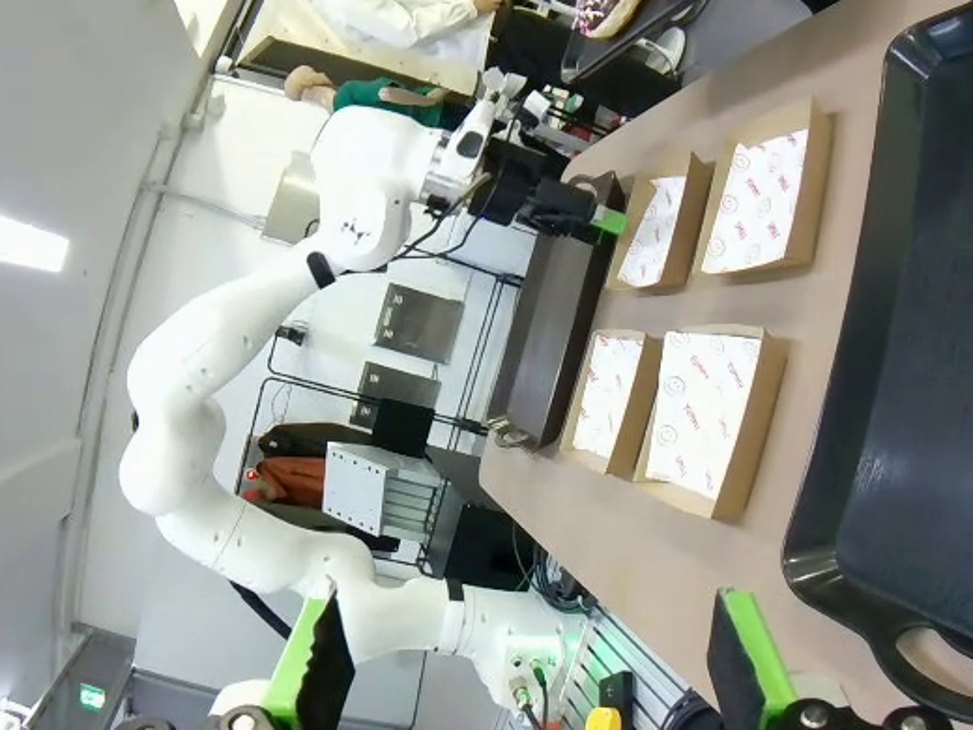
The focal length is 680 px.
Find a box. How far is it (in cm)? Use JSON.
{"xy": [738, 459], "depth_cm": 47.5}
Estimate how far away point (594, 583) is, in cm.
67.2
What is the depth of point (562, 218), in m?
0.72
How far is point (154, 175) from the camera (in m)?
3.51
